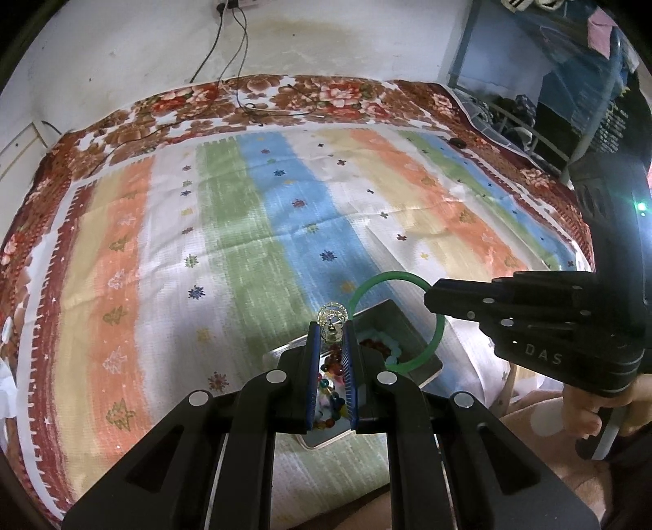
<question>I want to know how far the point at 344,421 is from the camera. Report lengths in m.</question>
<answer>From where the picture was taken, the point at 344,421 is about 0.220 metres away.</answer>
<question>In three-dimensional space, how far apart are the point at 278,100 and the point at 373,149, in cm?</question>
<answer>Straight-line distance, the point at 278,100 to the point at 373,149: 44.2 centimetres.</answer>
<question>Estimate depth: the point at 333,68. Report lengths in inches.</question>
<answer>From the lens, the point at 333,68 is about 33.9 inches away.</answer>
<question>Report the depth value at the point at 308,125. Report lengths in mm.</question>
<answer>The point at 308,125 is at a depth of 660 millimetres.</answer>
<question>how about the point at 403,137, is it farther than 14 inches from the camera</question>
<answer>Yes</answer>
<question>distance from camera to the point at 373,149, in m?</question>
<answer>The camera is separated from the point at 373,149 by 0.607 metres.</answer>
